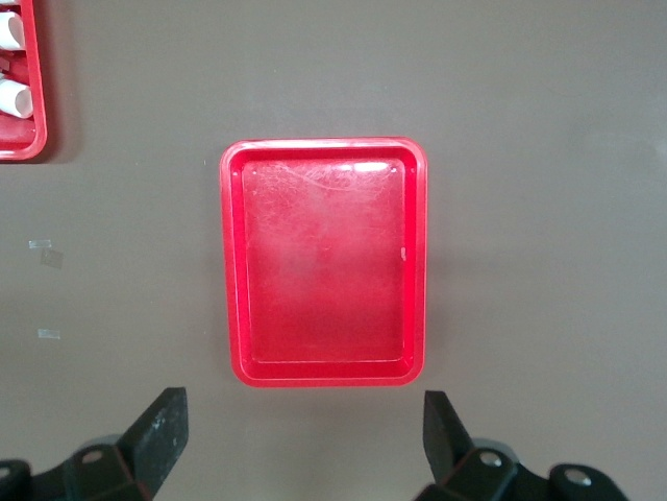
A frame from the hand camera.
Between the spot at pixel (446, 48) and the spot at pixel (330, 472), the more distant from the lens is the spot at pixel (330, 472).
From the viewpoint of this photo, the spot at pixel (493, 23) is 20 inches away.
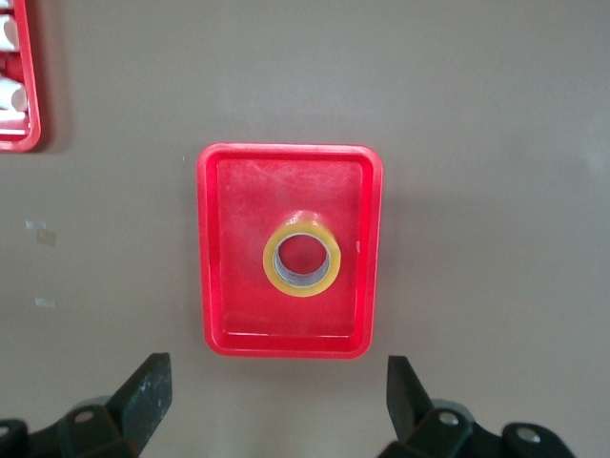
From the viewpoint of this photo, the spot at pixel (572, 309) is 23 inches away.
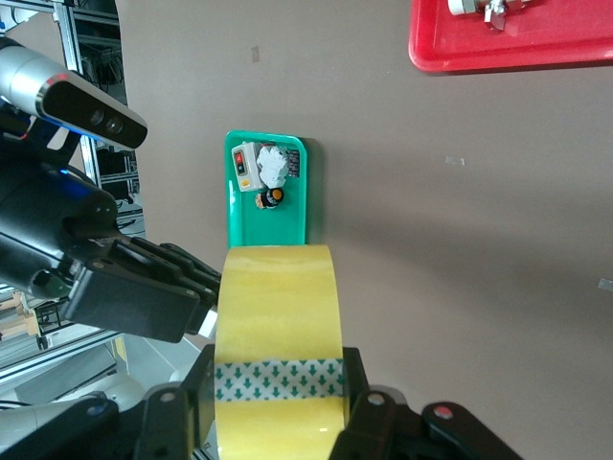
From the viewpoint of this photo, the spot at pixel (588, 121) is 16 inches away.
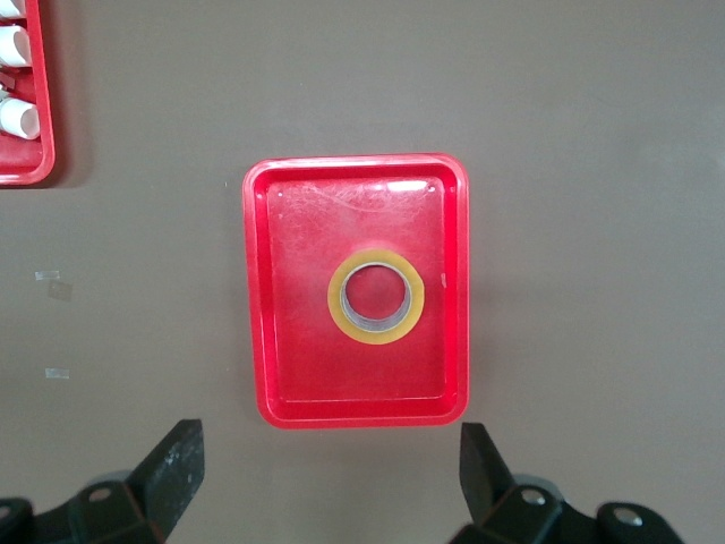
From the viewpoint of this photo, the spot at pixel (167, 117) is 21 inches away.
